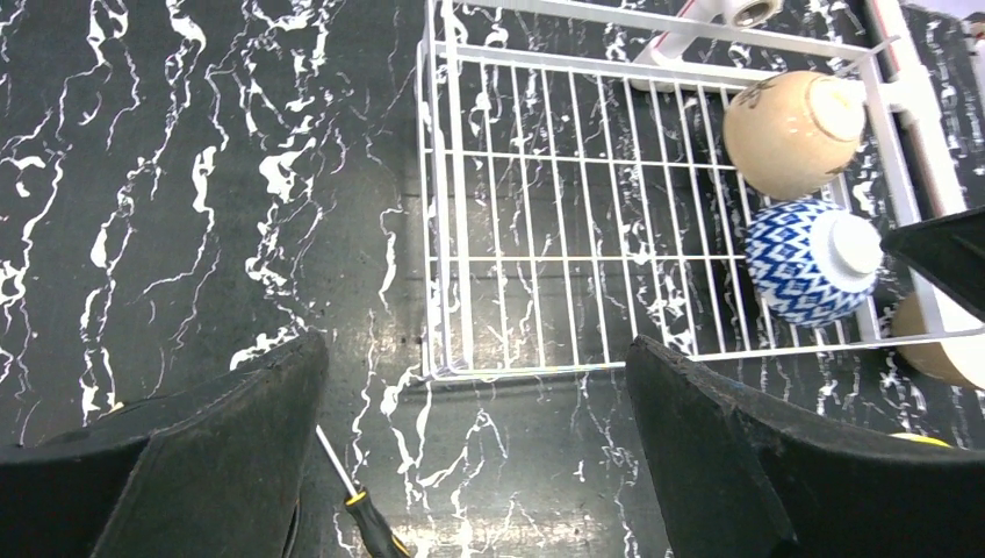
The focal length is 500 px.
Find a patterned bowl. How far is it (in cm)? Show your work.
Position in the image: (812, 244)
Opposite edges: (794, 323), (826, 202)
Size in pixels = √((826 − 794)² + (323 − 202)²) = 125 px
Actual size ≈ 10.3 cm
Distance = focal length × actual size / size in pixels = 500 × 10.3 / 125 = 41.2 cm
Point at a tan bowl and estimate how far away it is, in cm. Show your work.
Position in the image: (795, 116)
Opposite edges: (759, 82), (831, 178)
Size in pixels = √((831 − 759)² + (178 − 82)²) = 120 px
Actual size ≈ 10.3 cm
Distance = focal length × actual size / size in pixels = 500 × 10.3 / 120 = 42.9 cm
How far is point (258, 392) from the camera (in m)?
0.104
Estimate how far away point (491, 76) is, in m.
0.459
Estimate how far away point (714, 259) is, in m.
0.479
